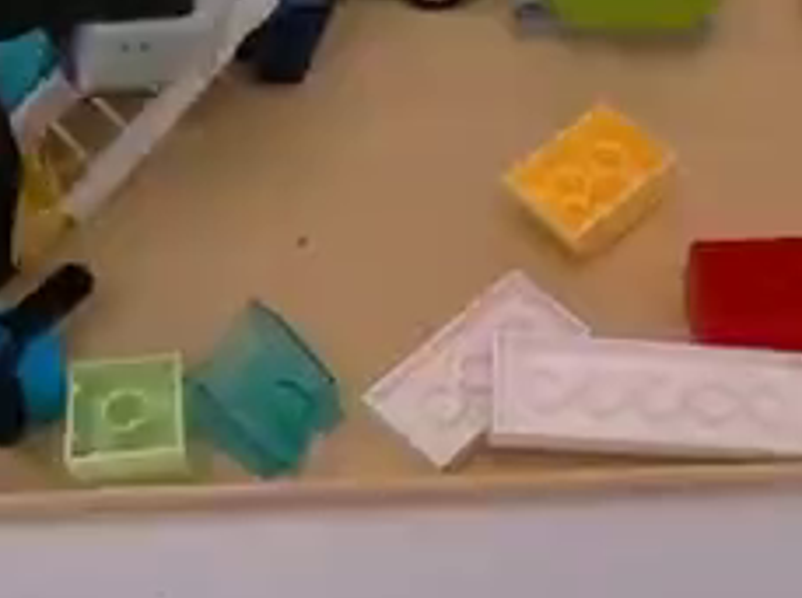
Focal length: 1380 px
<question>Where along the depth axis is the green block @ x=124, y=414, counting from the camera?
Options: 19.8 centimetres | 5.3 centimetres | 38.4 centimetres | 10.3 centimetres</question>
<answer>38.4 centimetres</answer>
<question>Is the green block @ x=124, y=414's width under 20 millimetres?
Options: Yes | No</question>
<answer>No</answer>
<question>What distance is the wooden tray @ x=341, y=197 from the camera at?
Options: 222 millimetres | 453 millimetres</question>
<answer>453 millimetres</answer>
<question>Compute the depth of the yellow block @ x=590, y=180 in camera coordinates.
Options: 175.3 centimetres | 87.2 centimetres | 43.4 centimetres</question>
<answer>43.4 centimetres</answer>
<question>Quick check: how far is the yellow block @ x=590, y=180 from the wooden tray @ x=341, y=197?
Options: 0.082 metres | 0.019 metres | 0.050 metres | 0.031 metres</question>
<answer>0.082 metres</answer>
